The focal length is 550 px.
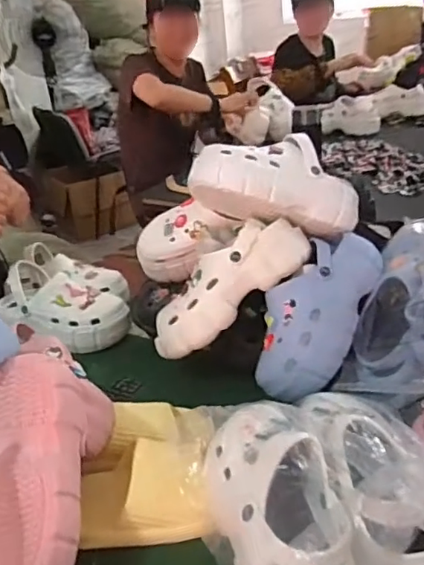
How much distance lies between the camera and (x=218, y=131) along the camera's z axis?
2.131 m

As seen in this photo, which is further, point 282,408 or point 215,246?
point 215,246

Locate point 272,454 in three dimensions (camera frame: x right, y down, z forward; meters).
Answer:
(0.061, 0.173, 0.550)

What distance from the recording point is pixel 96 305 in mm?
998

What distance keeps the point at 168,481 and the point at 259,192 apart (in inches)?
16.17

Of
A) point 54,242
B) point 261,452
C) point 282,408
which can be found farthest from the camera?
point 54,242

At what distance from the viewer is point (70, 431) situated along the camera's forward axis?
1.810 feet

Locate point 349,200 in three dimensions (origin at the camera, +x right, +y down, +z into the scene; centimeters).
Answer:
(20.7, -12.3, 84.1)

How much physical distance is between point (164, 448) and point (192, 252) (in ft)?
1.216

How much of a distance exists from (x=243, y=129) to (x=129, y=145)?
424 millimetres

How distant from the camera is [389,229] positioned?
94.4cm

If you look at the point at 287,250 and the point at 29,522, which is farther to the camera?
the point at 287,250

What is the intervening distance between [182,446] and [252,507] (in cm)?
14.1

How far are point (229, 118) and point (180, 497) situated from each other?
1.561 meters

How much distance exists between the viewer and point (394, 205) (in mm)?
1355

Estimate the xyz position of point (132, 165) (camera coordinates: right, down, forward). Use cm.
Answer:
(-29.4, -43.2, 206.1)

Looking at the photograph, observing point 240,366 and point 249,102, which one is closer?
point 240,366

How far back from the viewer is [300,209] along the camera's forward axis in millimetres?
804

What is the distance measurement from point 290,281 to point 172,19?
1.417 meters

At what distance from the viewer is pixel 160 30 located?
6.186 feet

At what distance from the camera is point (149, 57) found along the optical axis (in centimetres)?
195.6

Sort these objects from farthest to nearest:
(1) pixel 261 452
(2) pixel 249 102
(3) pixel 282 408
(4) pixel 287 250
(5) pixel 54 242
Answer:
(2) pixel 249 102
(5) pixel 54 242
(4) pixel 287 250
(3) pixel 282 408
(1) pixel 261 452

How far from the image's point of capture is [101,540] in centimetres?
56.9
